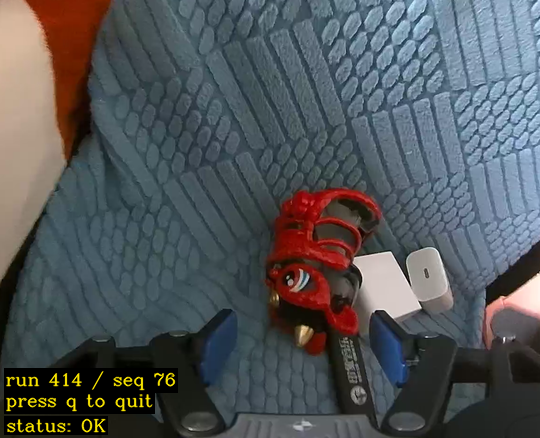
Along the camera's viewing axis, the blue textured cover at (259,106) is 7 inches out.
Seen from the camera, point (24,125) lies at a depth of 5 inches.
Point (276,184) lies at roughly 9 inches from the camera.
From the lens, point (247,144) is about 8 inches away.
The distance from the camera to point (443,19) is 6 inches.
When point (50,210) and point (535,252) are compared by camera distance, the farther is point (535,252).
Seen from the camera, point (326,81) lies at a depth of 7 inches.
